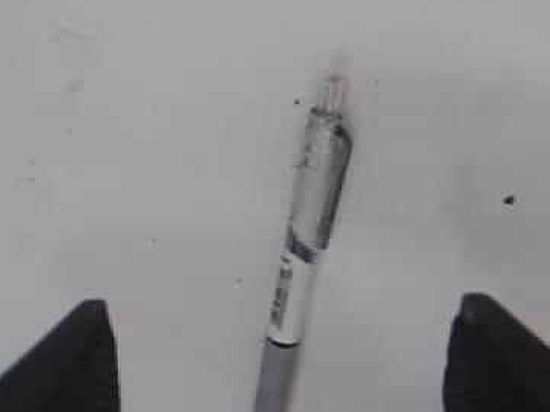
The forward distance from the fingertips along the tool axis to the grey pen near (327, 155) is 12.5 cm.
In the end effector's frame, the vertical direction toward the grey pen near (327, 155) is down.
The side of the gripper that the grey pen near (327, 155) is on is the right.
